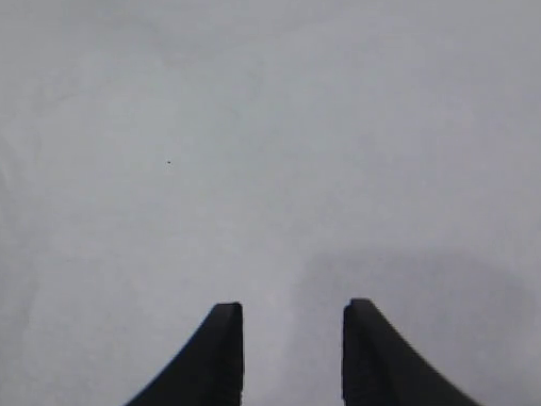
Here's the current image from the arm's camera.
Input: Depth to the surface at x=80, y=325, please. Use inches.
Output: About 8.2 inches.
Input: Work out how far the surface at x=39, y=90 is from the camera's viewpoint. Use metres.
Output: About 0.298 metres.
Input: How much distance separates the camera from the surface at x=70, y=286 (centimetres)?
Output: About 22.0 centimetres.
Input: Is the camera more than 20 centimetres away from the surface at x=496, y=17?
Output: Yes.
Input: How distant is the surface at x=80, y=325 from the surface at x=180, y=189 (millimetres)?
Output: About 74 millimetres.
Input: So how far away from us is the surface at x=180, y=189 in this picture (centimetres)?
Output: About 24.8 centimetres.
